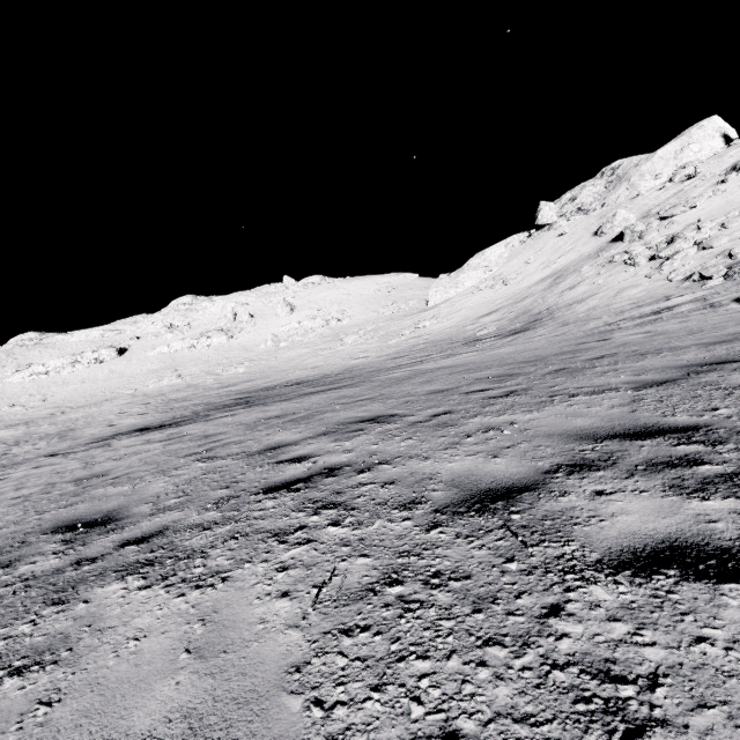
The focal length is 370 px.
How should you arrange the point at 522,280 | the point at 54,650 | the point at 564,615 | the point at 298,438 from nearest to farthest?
1. the point at 564,615
2. the point at 54,650
3. the point at 298,438
4. the point at 522,280

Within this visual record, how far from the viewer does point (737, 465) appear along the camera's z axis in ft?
8.20

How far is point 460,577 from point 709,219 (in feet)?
106

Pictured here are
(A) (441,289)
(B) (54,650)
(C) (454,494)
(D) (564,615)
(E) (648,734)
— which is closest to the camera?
(E) (648,734)

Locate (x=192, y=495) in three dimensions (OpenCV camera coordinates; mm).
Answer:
(-2104, 1487, 4387)

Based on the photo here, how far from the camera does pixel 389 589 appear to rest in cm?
196

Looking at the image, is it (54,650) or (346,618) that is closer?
(346,618)

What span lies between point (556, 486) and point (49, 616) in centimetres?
349

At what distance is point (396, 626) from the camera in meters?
1.69

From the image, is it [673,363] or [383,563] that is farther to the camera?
[673,363]

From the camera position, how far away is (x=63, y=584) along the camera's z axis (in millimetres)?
2760

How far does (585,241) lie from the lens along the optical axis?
35.7m

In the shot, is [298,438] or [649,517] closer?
[649,517]

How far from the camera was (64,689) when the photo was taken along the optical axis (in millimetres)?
1710

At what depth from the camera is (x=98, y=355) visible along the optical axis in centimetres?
5019

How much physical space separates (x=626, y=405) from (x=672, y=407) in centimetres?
46

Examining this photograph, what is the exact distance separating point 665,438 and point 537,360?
827cm

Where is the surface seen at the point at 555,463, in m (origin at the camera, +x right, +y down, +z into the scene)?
(1.56, 0.78, 3.11)

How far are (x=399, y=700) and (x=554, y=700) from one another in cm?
53

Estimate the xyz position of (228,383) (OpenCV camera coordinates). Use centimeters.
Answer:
(-1359, 128, 3550)

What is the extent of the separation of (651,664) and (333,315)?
5302 cm

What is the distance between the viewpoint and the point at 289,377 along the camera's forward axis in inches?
1203

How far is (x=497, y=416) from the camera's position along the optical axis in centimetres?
493
